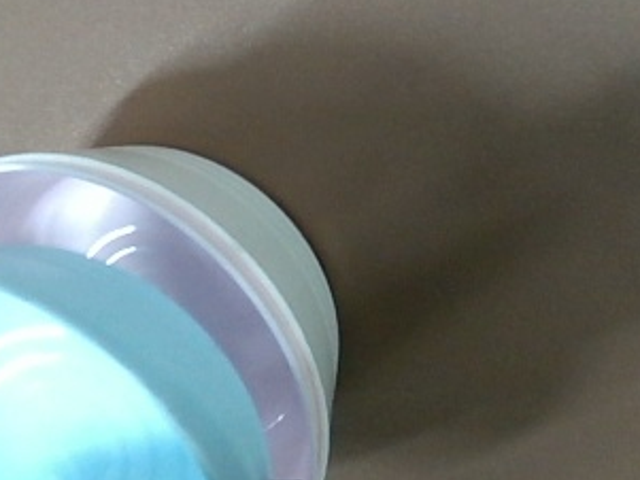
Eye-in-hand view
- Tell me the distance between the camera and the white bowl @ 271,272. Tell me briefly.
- 196 millimetres or so.
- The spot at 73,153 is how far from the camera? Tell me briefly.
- I'd say 208 millimetres.
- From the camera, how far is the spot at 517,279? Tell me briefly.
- It's 204 millimetres away.
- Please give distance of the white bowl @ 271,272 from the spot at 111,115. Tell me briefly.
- 67 millimetres
